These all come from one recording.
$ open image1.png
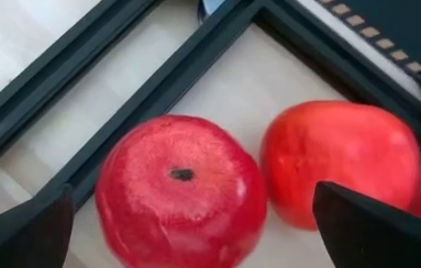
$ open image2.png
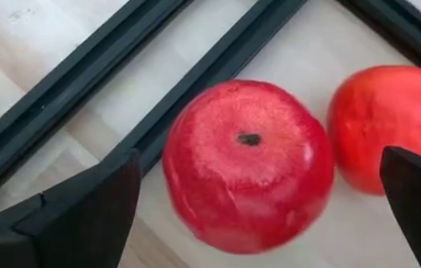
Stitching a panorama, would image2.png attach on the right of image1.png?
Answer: no
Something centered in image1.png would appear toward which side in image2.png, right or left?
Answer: right
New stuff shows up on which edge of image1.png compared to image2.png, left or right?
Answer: right
